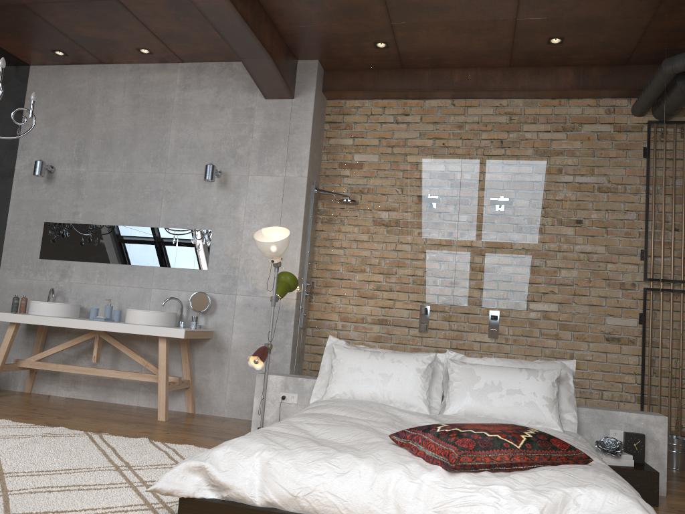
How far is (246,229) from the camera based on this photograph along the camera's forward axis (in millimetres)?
5531

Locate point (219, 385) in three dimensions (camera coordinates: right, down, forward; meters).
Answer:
(-1.12, 1.17, 5.39)

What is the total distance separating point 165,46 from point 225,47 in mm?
590

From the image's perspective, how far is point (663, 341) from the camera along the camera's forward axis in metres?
4.96

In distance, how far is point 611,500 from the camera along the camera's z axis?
2.09 metres

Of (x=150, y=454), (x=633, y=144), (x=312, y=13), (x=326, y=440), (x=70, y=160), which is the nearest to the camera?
(x=326, y=440)

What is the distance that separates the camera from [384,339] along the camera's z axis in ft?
14.7

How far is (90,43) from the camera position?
5.66 metres

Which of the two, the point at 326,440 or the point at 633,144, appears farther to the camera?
the point at 633,144

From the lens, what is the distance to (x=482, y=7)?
4473mm

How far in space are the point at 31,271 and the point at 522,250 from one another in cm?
474

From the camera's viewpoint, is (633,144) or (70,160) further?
(70,160)

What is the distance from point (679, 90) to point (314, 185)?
9.76 feet

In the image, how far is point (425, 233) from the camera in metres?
4.53

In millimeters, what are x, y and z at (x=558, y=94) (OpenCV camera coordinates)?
(1622, -1221, 4446)

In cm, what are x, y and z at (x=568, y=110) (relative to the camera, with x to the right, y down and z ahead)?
(168, -109, 442)

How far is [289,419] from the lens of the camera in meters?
3.20

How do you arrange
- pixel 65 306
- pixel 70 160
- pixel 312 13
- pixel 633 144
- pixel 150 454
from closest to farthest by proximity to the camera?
1. pixel 150 454
2. pixel 633 144
3. pixel 312 13
4. pixel 65 306
5. pixel 70 160

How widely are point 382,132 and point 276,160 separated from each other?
4.16ft

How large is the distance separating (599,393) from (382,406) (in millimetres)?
1621

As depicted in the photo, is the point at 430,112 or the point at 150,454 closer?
the point at 150,454

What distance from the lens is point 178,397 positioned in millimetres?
5460

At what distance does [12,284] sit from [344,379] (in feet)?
13.1
